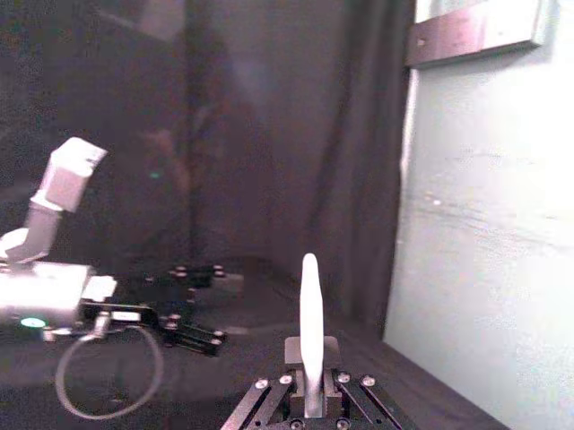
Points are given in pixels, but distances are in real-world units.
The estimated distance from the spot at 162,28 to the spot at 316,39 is 0.318m.
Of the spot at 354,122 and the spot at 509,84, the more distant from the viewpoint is the spot at 354,122.
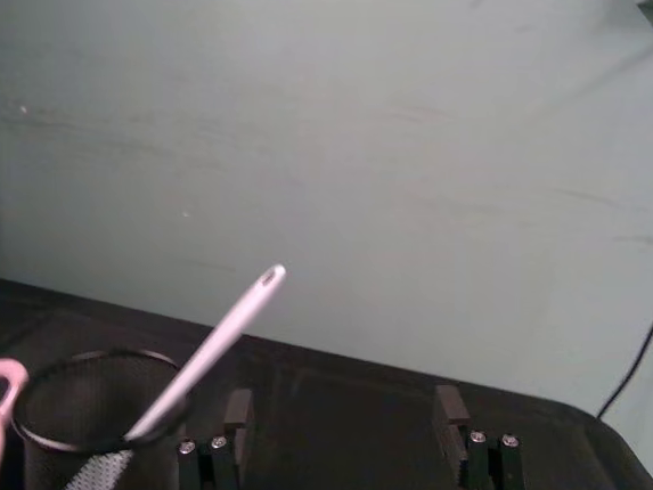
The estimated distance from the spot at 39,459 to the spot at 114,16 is 0.745m.
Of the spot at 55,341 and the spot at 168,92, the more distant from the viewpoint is the spot at 168,92.
